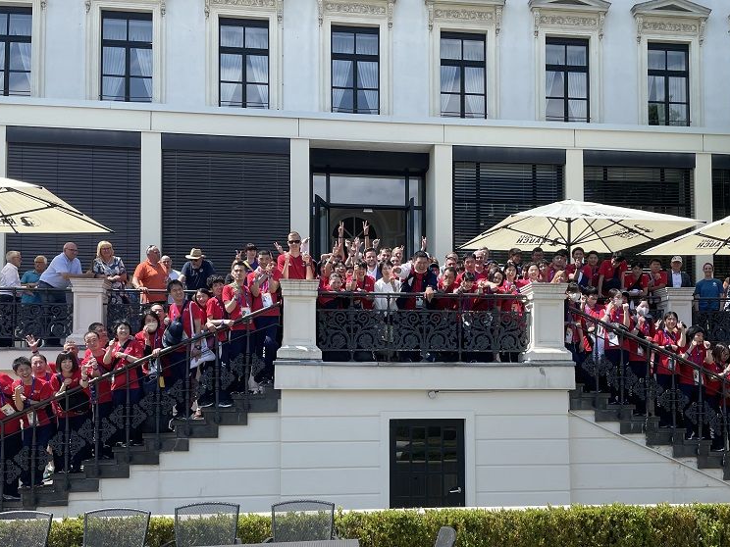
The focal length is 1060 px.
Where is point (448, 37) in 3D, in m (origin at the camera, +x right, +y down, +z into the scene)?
(1.79, -5.05, 22.57)

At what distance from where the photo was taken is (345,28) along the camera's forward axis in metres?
22.2

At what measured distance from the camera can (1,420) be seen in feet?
43.0

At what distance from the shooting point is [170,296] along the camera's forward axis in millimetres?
15222

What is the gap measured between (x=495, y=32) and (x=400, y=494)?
38.7 feet

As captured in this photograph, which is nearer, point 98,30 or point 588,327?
point 588,327

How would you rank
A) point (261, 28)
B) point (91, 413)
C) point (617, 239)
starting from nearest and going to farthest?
point (91, 413) → point (617, 239) → point (261, 28)

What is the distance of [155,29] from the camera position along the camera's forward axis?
2147cm

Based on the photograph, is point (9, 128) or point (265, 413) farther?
point (9, 128)

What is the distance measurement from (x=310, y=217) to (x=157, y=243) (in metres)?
3.20

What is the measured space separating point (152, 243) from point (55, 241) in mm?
1843

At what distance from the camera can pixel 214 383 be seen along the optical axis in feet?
46.3

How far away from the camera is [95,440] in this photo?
1353 centimetres

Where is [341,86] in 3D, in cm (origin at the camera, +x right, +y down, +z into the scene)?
(-48, -391, 2210)

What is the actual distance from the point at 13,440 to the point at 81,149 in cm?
849

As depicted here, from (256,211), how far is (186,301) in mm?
6243

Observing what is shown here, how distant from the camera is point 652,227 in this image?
676 inches

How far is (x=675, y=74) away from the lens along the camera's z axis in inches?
914

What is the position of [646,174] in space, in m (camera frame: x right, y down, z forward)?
(6.00, -2.11, 22.48)

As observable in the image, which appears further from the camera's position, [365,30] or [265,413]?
[365,30]

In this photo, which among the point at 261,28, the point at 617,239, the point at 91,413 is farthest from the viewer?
the point at 261,28

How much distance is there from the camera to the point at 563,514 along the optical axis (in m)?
12.0

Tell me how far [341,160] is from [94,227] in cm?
708
